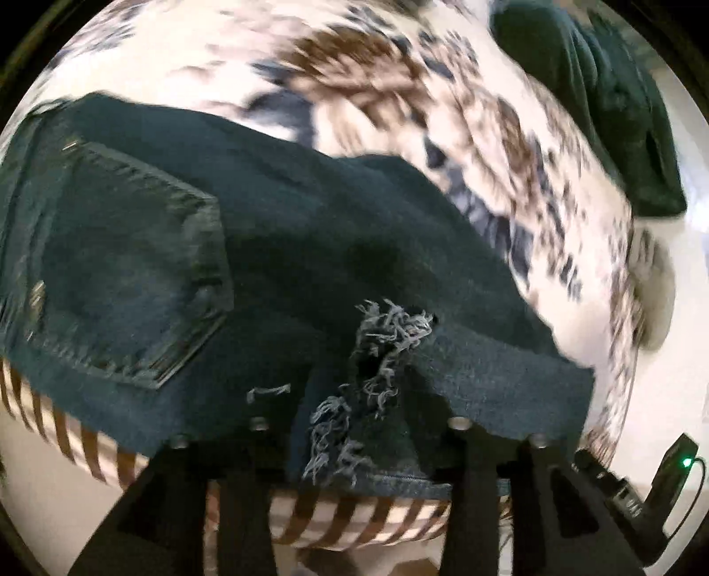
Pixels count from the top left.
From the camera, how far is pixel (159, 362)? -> approximately 11 cm
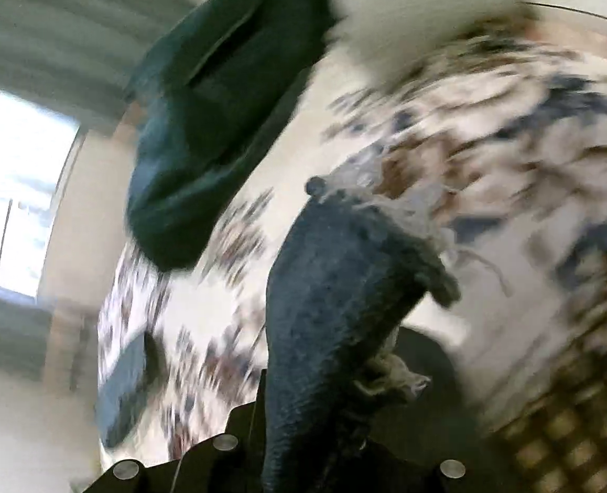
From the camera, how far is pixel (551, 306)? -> approximately 23 cm
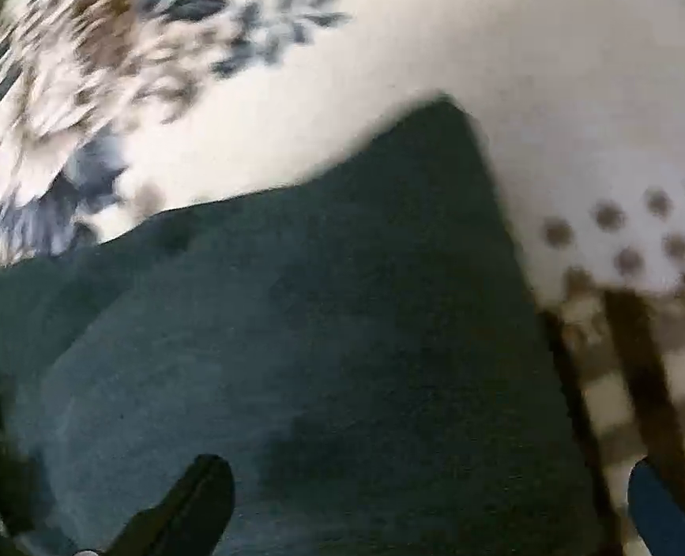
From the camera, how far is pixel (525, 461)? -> approximately 16 cm
